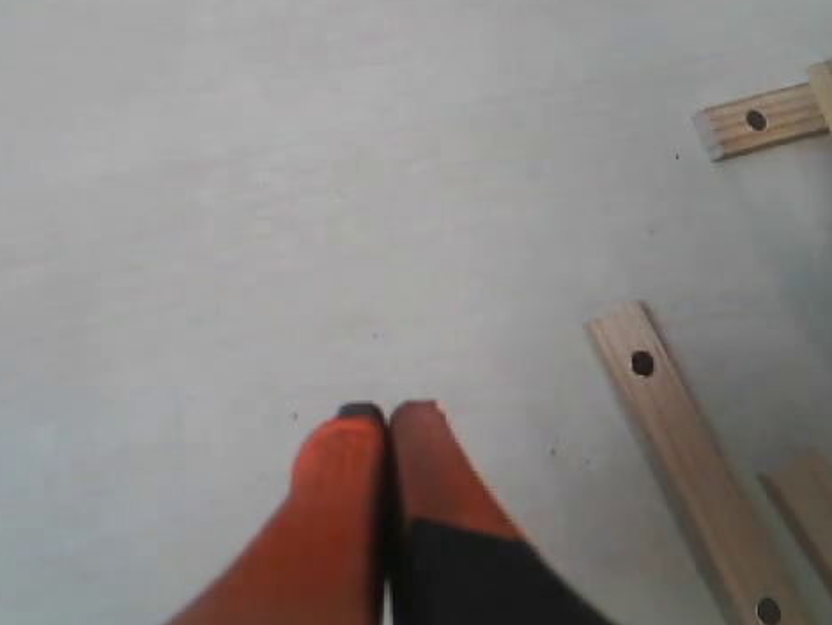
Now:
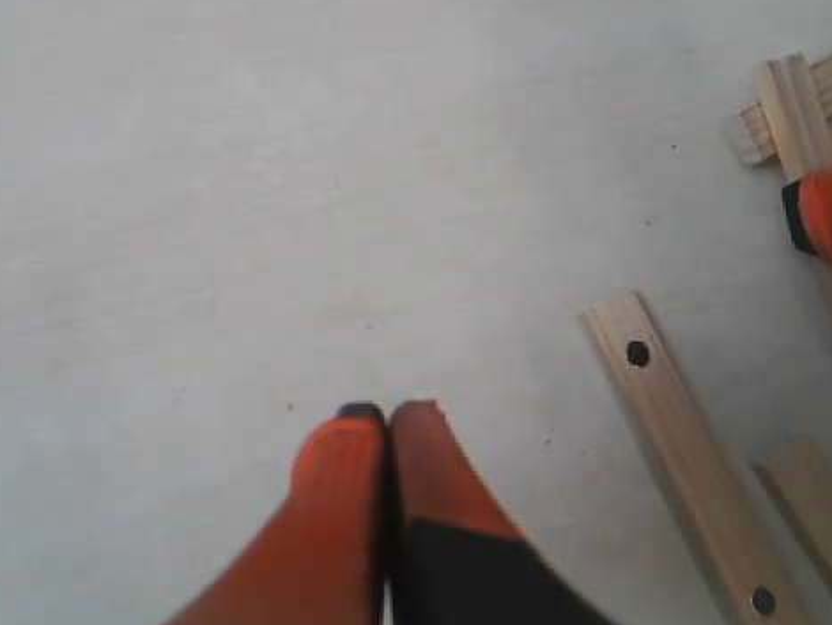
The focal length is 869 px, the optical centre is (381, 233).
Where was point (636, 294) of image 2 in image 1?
[640, 304]
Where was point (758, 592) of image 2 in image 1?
[763, 602]
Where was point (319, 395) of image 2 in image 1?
[323, 403]
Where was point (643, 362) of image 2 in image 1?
[648, 371]
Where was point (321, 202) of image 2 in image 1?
[326, 212]
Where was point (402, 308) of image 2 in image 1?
[407, 318]
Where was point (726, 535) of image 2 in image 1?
[731, 545]
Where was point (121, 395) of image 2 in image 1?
[127, 405]
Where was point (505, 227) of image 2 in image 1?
[509, 237]
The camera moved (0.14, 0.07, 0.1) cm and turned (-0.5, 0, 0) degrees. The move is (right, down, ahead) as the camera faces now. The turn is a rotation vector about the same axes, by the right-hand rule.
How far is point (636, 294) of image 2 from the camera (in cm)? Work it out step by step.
Same point in image 1: (640, 304)
Lens distortion: small
With the camera's turn undone = (640, 304) rotated by (0.5, 0, 0) degrees = (640, 296)
Parallax in x = 640 - 636 = 4 px, too small to triangulate
Depth by eye ≈ 27.4 cm
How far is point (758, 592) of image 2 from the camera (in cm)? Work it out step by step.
Same point in image 1: (763, 602)
Lens distortion: small
With the camera's turn undone = (763, 602) rotated by (0.5, 0, 0) degrees = (762, 593)
Parallax in x = 762 - 758 = 4 px, too small to triangulate
Depth by eye ≈ 25.0 cm
